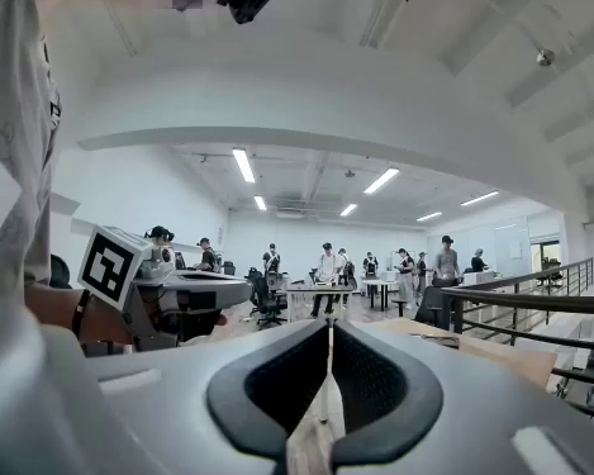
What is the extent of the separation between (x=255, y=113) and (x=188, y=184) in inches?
141.14

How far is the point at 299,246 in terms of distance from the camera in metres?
6.20

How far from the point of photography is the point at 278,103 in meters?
1.33

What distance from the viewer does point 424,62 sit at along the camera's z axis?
60.48 inches

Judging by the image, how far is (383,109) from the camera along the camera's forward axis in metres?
1.38

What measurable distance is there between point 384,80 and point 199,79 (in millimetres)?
1734

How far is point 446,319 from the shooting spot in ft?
4.18

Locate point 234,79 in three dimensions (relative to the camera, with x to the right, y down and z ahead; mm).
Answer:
(-584, -1324, 1351)

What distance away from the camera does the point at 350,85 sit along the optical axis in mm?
1397

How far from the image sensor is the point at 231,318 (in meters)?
4.01

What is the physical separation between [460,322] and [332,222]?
17.438ft

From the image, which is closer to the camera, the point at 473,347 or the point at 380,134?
the point at 473,347

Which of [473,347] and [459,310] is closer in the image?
[473,347]

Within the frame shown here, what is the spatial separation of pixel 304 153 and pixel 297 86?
2.52m

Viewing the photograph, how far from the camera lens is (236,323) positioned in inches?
146.07

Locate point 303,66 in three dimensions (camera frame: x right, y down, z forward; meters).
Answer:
(-0.010, -1.552, 1.401)

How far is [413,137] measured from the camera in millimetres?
1364

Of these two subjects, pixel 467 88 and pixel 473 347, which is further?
pixel 467 88

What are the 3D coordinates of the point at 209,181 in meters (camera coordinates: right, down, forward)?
(-2.424, -1.493, 5.076)

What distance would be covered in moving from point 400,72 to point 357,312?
4728 mm

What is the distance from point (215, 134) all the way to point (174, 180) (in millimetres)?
2893

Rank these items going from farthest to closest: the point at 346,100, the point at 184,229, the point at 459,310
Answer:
the point at 184,229 > the point at 346,100 > the point at 459,310

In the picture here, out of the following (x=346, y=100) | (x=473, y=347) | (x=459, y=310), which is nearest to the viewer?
(x=473, y=347)
